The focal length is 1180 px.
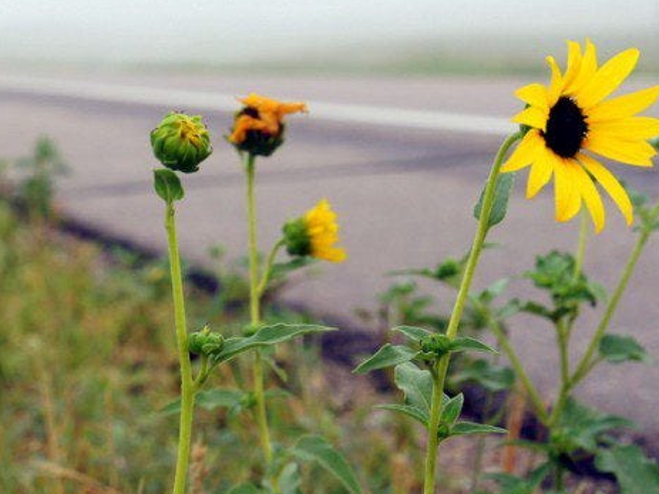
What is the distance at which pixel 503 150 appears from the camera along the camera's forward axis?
0.92 m

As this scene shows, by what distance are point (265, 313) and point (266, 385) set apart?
401mm

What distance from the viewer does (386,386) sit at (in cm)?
226

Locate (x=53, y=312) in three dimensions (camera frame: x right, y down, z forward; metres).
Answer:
(-0.61, 0.15, 2.58)

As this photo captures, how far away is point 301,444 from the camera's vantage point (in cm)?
123

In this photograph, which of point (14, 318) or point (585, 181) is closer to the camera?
point (585, 181)

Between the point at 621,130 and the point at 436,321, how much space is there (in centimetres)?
91

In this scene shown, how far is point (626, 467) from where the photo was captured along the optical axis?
4.24 feet

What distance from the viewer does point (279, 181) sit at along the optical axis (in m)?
4.43

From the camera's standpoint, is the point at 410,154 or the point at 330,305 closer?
the point at 330,305

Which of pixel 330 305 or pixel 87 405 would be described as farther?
pixel 330 305

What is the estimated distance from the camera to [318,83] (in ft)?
36.9

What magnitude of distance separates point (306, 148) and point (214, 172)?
0.79 m

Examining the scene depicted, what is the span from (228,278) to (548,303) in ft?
2.91

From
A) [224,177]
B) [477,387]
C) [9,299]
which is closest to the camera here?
[477,387]

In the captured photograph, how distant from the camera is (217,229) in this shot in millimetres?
3567

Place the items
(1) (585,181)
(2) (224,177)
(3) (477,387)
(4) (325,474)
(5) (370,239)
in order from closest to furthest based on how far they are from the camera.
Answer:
(1) (585,181) < (4) (325,474) < (3) (477,387) < (5) (370,239) < (2) (224,177)

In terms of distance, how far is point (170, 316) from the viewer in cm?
254

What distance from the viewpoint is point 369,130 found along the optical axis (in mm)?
6118

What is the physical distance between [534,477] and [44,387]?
98 centimetres

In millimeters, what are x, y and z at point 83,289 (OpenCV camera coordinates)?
(-589, 104, 2784)

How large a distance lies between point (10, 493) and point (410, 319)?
25.6 inches

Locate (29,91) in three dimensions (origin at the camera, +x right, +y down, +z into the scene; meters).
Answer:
(-2.72, -1.41, 10.45)
